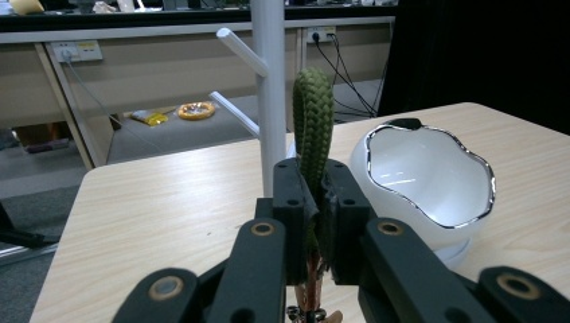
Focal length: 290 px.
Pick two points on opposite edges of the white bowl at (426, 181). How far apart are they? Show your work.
True size ≈ 12.2 cm
Edge pixels: (362, 139), (483, 221)
Size in pixels = √((483 − 362)² + (221 − 139)²) = 146 px
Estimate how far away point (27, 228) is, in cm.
121.6
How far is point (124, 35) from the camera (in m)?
1.22
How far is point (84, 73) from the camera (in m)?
1.30
